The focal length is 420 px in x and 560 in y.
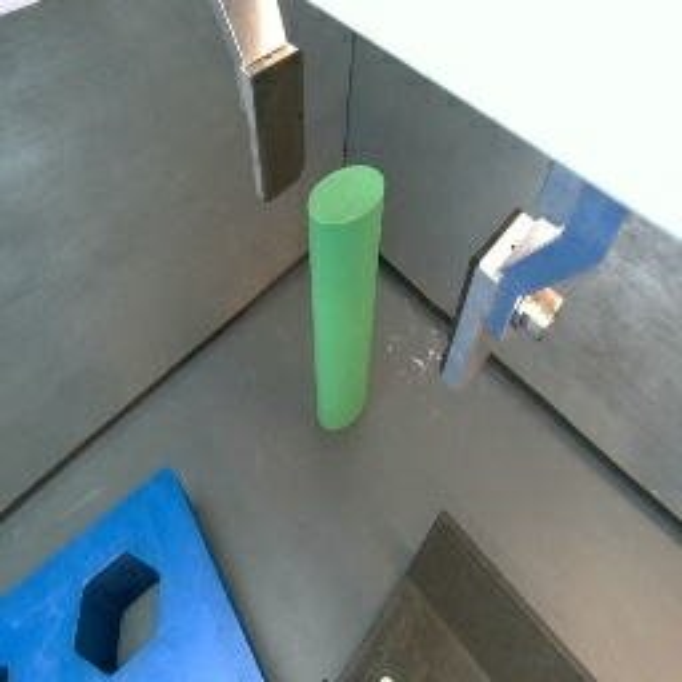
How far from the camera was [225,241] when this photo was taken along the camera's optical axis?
352 mm

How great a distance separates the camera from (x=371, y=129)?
0.40 metres

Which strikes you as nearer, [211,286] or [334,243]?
[334,243]

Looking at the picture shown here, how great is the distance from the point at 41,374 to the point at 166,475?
12.0 cm

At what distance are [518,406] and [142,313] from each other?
296 millimetres

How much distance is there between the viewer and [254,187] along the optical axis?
14.34 inches

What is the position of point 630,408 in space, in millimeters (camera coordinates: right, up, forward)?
(207, -34, 287)

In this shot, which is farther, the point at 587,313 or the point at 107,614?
the point at 587,313

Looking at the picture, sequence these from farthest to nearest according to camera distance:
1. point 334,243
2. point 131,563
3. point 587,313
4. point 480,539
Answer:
point 587,313, point 480,539, point 131,563, point 334,243

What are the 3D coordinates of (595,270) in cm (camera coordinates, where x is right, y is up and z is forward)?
(19.0, 4.0, 30.0)

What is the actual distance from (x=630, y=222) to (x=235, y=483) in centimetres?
31.0

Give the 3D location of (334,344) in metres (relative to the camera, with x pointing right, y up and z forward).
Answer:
(0.001, 0.000, 0.250)

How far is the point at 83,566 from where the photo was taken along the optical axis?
220 mm

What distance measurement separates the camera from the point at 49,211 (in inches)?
11.24

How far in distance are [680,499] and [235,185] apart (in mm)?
369

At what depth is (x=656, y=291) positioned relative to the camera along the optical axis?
282 mm

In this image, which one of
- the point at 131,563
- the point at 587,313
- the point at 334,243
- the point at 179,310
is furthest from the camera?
the point at 179,310

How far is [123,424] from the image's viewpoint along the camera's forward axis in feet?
1.04

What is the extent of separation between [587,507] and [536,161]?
0.644ft

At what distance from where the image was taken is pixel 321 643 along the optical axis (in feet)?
0.81

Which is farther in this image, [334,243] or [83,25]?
[83,25]

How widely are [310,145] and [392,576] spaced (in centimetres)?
28.9

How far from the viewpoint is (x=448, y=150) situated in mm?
358
